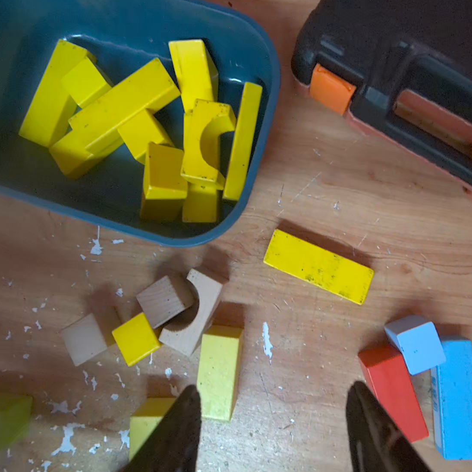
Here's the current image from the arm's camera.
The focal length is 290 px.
Query: With pixel x growing to the right, is the x of the short yellow block at (329, 271) minus the x of the yellow bar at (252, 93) positive or negative?
(A) positive
(B) negative
Result: (A) positive
Query: Would pulling the yellow bar toward the short yellow block at (329, 271) mean dragging it to the left in the image?
(A) yes
(B) no
Result: (B) no
